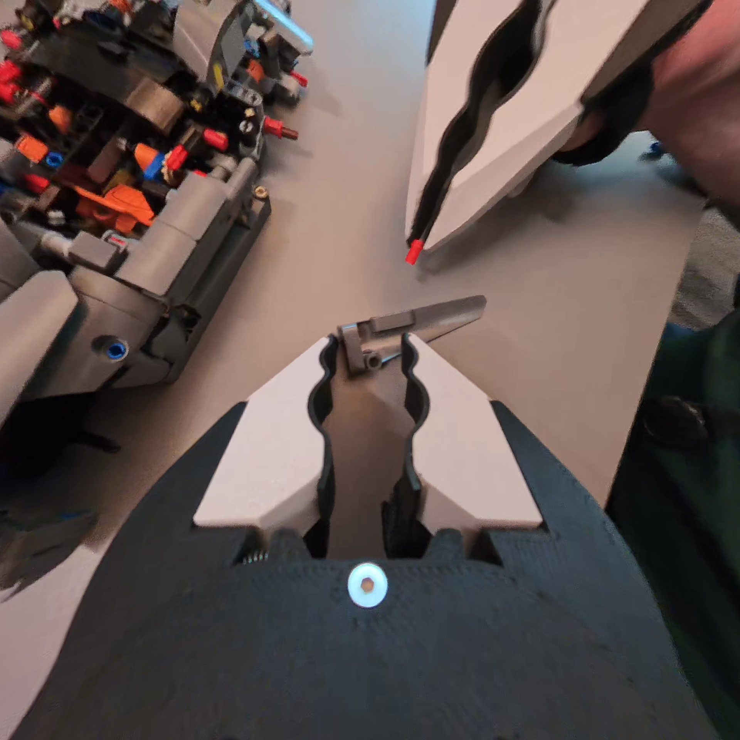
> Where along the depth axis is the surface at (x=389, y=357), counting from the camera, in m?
0.154 m
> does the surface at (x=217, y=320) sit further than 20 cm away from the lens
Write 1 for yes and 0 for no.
0
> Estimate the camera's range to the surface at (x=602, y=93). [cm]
10.0 cm
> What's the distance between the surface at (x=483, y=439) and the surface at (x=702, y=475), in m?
0.173 m
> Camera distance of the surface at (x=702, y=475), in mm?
164 mm
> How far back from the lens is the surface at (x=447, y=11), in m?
0.117 m
